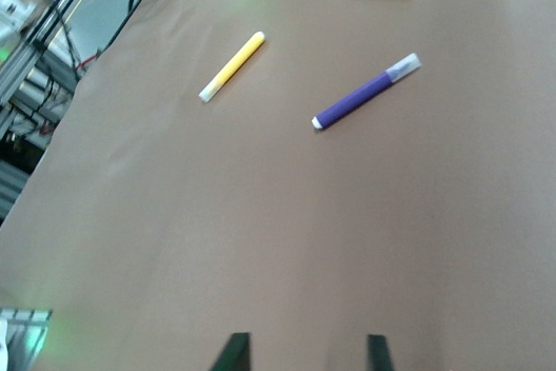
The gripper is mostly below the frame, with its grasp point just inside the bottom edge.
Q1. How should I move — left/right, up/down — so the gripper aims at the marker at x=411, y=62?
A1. 9.3 cm right and 18.4 cm up

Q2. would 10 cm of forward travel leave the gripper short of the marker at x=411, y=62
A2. yep

